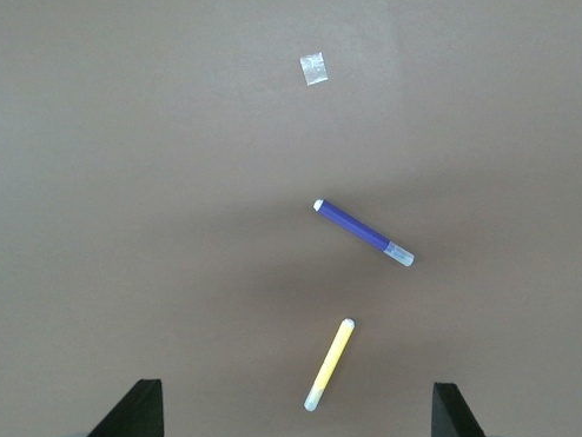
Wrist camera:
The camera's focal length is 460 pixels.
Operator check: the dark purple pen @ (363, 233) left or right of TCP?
right
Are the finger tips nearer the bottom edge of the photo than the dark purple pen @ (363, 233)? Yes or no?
yes
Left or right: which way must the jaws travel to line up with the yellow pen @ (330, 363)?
right
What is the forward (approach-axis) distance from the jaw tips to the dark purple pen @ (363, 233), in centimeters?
36.9 cm
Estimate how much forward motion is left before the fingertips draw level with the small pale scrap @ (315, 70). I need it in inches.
13.8 in
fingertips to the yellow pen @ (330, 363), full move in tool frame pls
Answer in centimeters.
right 1.3 cm, down 15.2 cm, forward 39.2 cm
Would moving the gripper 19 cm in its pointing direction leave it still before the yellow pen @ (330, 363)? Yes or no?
yes
